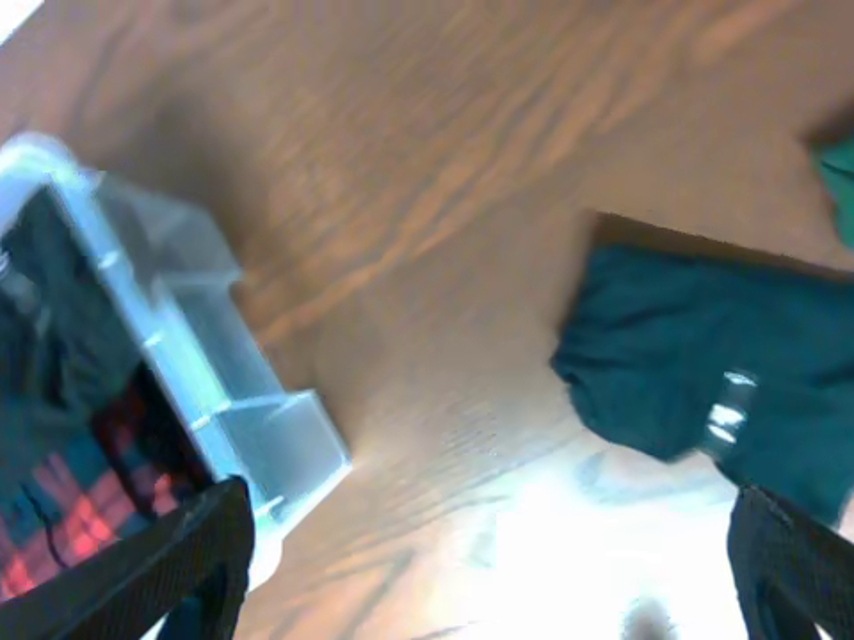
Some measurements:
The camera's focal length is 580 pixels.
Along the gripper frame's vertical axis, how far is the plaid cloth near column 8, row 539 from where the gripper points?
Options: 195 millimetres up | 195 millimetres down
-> 195 millimetres down
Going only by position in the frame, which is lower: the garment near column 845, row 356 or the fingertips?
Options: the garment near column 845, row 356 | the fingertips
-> the fingertips
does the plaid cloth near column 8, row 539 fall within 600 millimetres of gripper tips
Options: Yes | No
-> Yes
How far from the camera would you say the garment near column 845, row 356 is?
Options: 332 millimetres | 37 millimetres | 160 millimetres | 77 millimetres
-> 332 millimetres
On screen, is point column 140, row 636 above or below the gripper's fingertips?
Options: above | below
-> below
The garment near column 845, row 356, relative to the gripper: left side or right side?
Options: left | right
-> right
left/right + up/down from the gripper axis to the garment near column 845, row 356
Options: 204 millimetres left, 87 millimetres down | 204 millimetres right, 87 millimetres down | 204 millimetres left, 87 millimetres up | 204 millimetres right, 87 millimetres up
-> 204 millimetres right, 87 millimetres down
